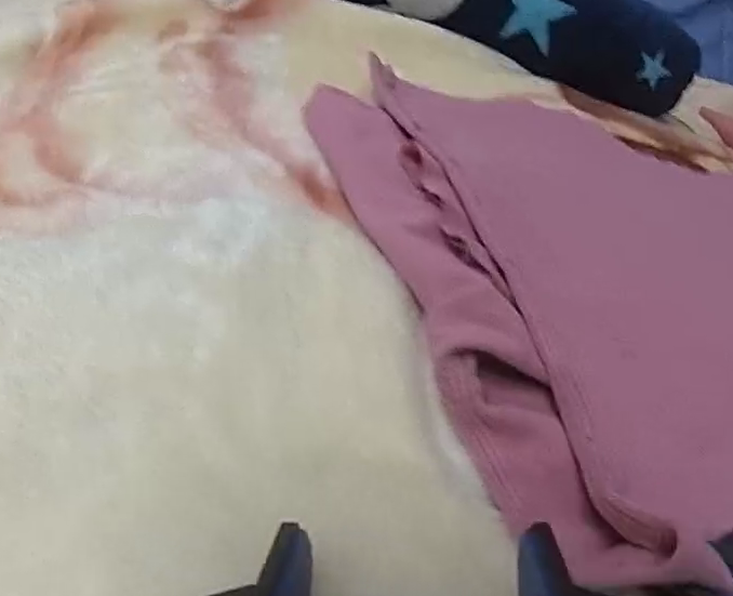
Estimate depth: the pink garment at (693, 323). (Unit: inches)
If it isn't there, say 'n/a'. about 9.3 inches
